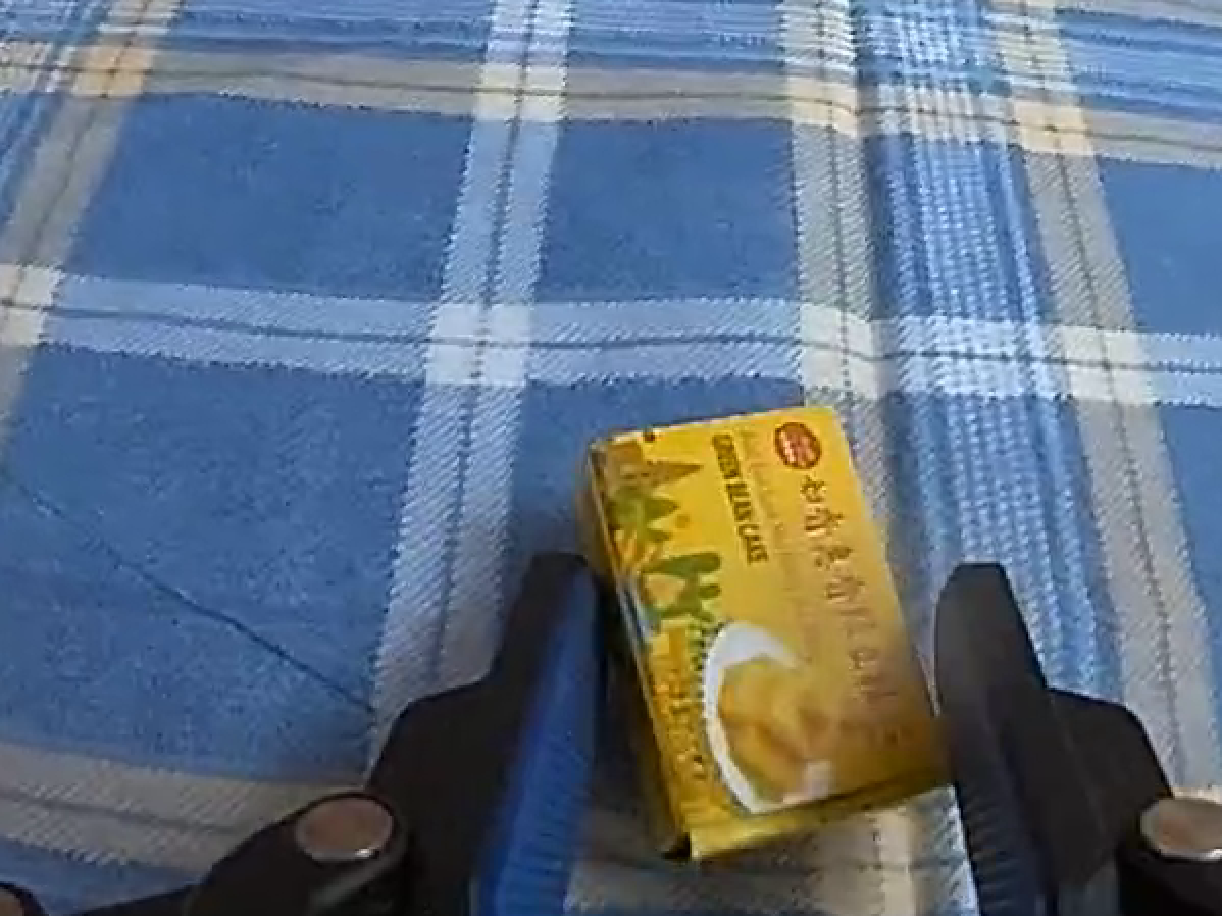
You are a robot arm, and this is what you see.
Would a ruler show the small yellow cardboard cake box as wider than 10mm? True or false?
True.
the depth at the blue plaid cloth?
The camera is 145mm from the blue plaid cloth.
